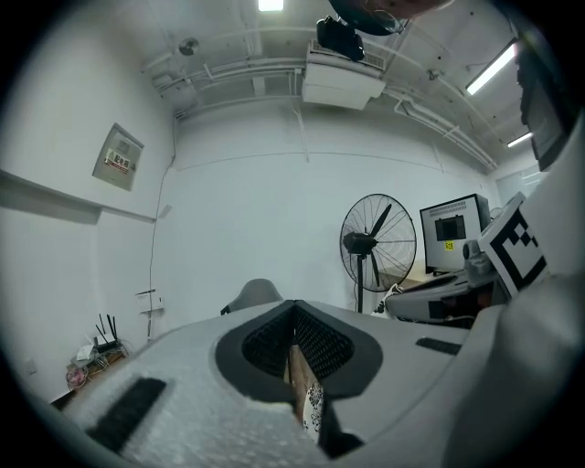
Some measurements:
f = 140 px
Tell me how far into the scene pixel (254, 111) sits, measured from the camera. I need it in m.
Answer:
roughly 1.589 metres
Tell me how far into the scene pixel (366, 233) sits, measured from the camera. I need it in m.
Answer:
roughly 1.033 metres
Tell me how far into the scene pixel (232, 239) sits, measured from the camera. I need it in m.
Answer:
roughly 1.378 metres
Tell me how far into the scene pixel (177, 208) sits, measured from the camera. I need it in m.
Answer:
roughly 1.370 metres
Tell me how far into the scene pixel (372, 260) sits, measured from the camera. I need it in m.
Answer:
roughly 0.990 metres
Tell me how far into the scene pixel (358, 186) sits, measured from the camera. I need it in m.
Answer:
roughly 1.547 metres
